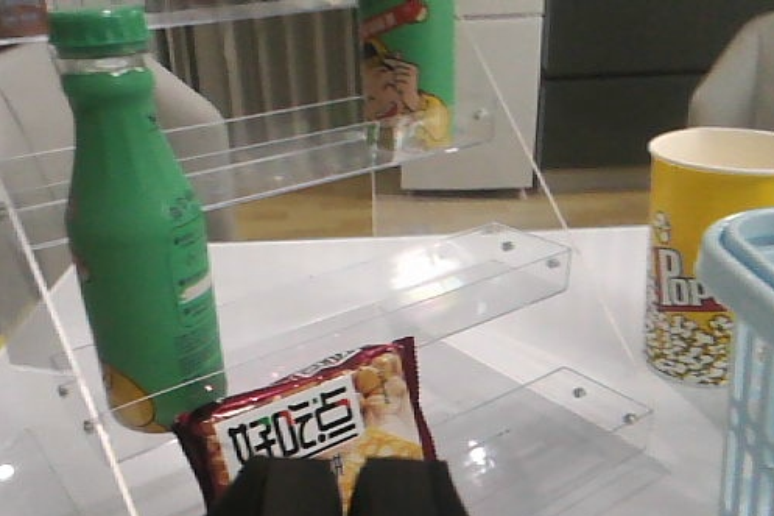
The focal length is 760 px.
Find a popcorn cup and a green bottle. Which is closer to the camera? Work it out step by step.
Popcorn cup: pixel (712, 172), depth ≈ 52.2 cm
Green bottle: pixel (134, 211), depth ≈ 35.5 cm
Depths: 35.5 < 52.2
Closer to the camera: green bottle
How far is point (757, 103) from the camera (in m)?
1.554
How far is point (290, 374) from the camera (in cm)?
41.6
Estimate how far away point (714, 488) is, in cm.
50.1
